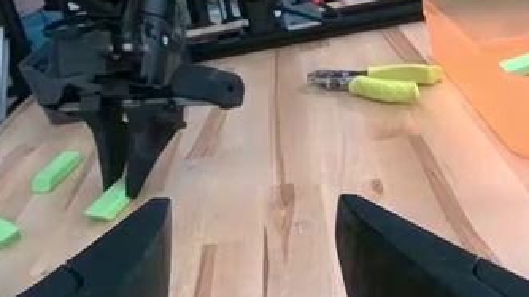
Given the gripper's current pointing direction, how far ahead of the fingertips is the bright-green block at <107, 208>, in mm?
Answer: 286 millimeters
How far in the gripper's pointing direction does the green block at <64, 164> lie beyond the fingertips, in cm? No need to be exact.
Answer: 39 centimeters
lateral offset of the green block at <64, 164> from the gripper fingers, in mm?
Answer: left: 165 millimeters
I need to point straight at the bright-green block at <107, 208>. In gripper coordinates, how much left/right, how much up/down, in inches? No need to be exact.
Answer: left: 4 inches, down: 6 inches
